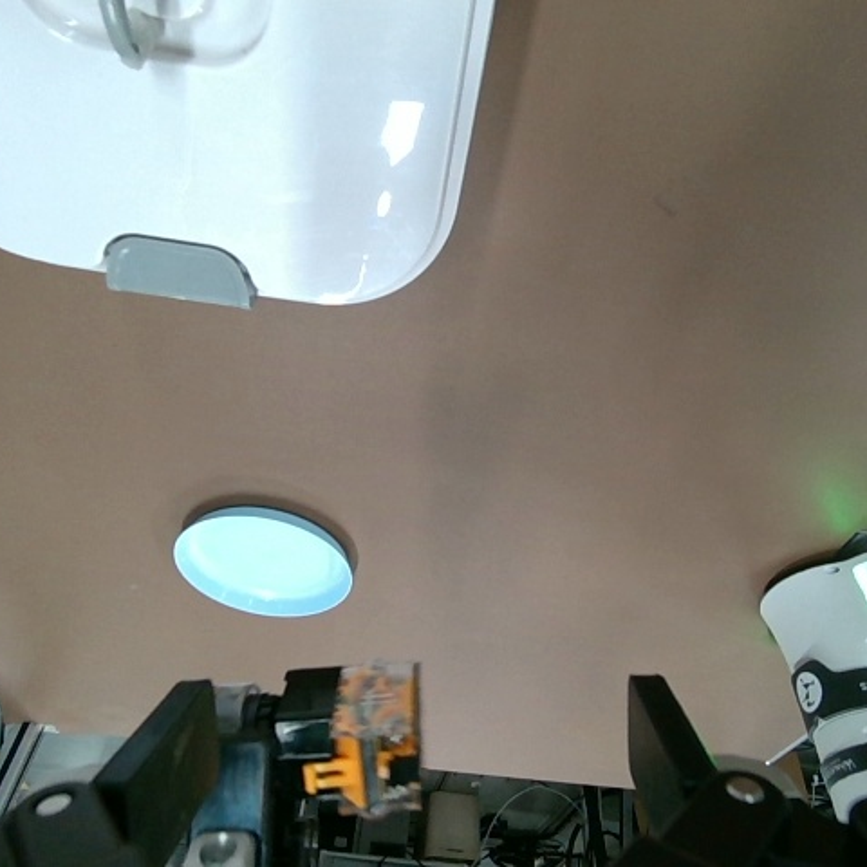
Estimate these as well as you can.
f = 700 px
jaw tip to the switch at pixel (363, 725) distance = 4 cm.
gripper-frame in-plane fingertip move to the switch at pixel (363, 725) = Left: 2 cm and down: 2 cm.
